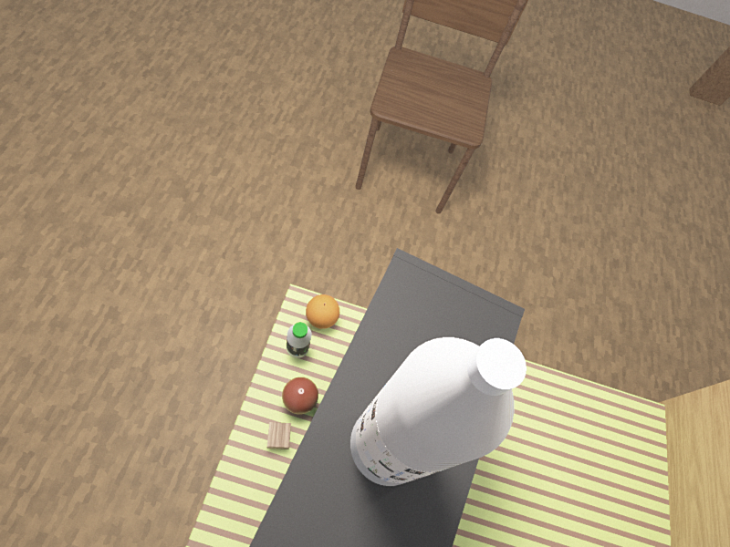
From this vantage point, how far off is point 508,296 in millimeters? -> That's 2064 millimetres.
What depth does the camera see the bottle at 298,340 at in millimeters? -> The bottle at 298,340 sits about 962 millimetres away.
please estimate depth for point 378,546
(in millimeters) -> 504 millimetres.
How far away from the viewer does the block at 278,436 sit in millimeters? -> I'd say 935 millimetres.
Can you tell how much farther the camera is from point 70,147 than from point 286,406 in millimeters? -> About 1091 millimetres further away.
